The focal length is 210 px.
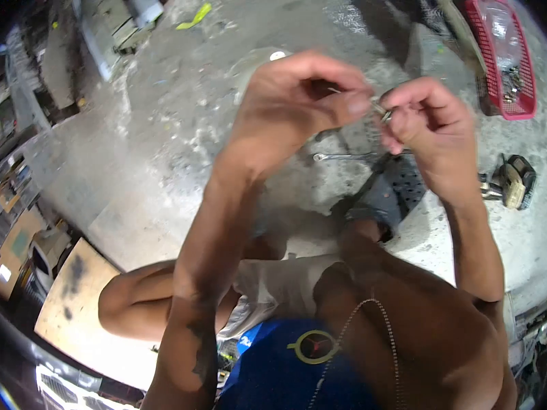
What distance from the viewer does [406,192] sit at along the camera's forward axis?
326 mm

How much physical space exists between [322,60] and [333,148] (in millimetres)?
261

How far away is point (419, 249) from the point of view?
467 mm

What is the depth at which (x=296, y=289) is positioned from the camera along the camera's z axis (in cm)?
35.1

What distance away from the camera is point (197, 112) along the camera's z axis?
0.38 m

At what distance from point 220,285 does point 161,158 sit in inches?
15.75

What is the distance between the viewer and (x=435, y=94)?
106 mm

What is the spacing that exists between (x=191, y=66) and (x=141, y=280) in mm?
418

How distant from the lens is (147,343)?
254mm

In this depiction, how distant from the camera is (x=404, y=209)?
1.162 feet

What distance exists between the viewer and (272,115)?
13.9 cm

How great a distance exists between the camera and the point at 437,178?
0.425 feet

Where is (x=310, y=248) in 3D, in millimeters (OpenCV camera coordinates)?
(107, 125, 587)

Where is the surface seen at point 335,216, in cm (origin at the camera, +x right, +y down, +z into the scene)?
(15.5, 2.7, 51.0)

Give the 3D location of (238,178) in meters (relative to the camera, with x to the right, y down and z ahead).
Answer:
(-0.031, -0.025, 0.187)
